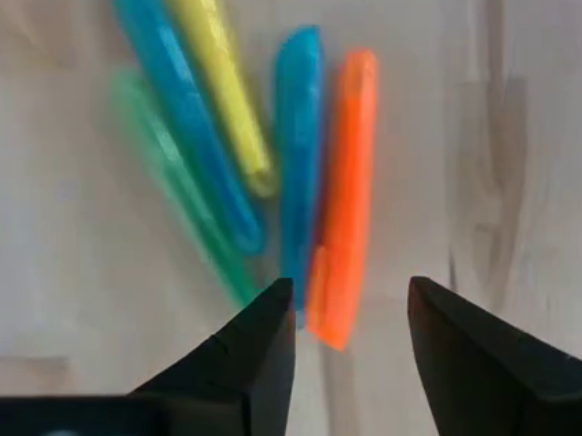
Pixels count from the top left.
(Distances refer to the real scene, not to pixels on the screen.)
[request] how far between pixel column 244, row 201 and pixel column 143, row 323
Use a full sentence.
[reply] In the real scene, pixel column 244, row 201 and pixel column 143, row 323 are separated by 56 millimetres, point to point.
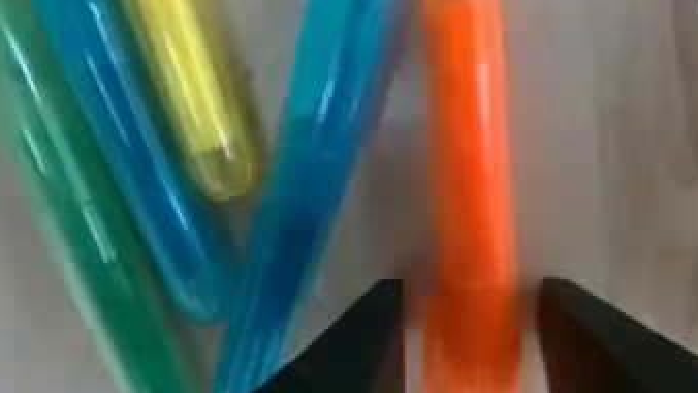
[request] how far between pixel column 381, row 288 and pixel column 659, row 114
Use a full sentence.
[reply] In the real scene, pixel column 381, row 288 and pixel column 659, row 114 are separated by 48 millimetres, point to point.
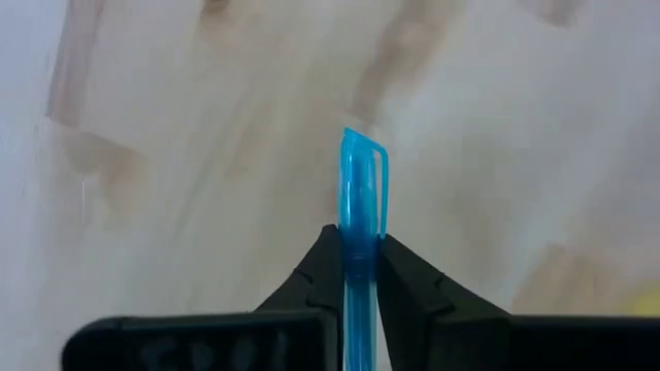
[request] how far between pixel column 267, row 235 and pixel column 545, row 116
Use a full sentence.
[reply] In the real scene, pixel column 267, row 235 and pixel column 545, row 116 are separated by 128 millimetres, point to point.
